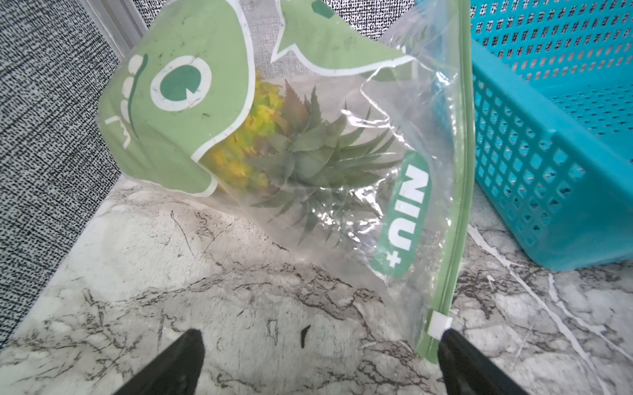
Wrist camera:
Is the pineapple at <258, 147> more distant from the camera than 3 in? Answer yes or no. yes
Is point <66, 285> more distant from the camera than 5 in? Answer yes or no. yes
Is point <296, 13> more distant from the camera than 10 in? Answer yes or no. no
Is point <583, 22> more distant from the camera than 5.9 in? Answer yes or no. yes
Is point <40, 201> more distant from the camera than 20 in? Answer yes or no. no
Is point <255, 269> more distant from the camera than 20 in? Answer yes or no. no
